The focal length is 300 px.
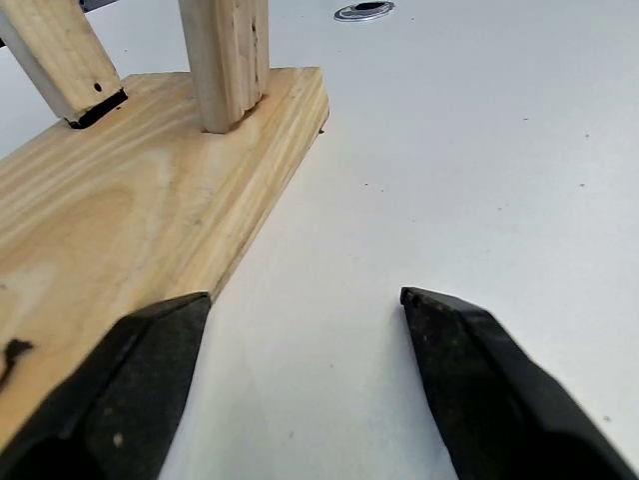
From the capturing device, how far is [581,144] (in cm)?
13.0

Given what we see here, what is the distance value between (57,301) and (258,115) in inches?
4.65

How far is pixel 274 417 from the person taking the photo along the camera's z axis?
87mm

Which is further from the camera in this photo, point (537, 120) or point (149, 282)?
point (537, 120)

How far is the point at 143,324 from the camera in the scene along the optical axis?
0.07m

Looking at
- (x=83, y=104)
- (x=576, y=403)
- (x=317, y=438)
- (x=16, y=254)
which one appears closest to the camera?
(x=576, y=403)

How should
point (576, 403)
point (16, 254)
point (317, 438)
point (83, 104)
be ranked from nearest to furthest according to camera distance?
point (576, 403), point (317, 438), point (16, 254), point (83, 104)

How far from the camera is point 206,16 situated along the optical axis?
0.385ft

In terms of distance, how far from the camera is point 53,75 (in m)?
0.16

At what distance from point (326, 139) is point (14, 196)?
156mm

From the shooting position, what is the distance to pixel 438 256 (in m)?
0.11

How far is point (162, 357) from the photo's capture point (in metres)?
0.07

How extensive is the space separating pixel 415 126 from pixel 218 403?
15.8 cm

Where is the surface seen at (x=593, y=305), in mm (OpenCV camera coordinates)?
(84, 11, 91)

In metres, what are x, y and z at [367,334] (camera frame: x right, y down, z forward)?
(0.018, 0.022, 0.098)

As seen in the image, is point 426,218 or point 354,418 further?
point 426,218

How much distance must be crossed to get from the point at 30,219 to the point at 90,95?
0.09m

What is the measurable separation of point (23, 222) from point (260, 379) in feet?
0.41

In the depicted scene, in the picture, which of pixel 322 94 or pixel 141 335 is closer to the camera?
pixel 141 335

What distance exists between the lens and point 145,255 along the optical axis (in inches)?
4.18

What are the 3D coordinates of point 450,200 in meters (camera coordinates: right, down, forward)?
(0.057, -0.028, 0.126)

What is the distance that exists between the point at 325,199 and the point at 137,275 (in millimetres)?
83

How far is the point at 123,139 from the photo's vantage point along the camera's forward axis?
0.522 feet
